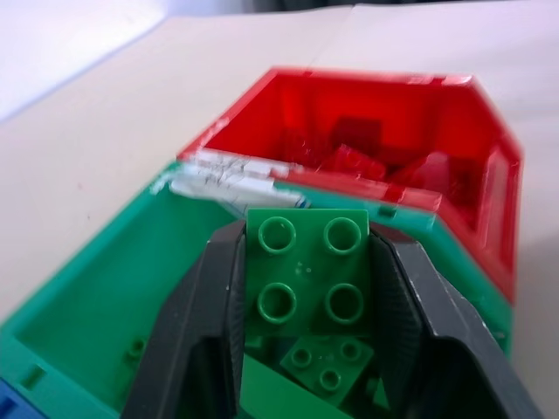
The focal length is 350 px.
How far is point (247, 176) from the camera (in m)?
0.18
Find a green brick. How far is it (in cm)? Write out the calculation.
Position in the image: (307, 277)
Edges: (307, 209), (307, 334)
Span in pixels = 334 - 209 = 125 px
Real span ≈ 3.2 cm
Depth = focal length × real span / span in pixels = 350 × 3.2 / 125 = 9.0 cm
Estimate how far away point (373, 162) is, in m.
0.23
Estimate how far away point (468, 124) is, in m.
0.21
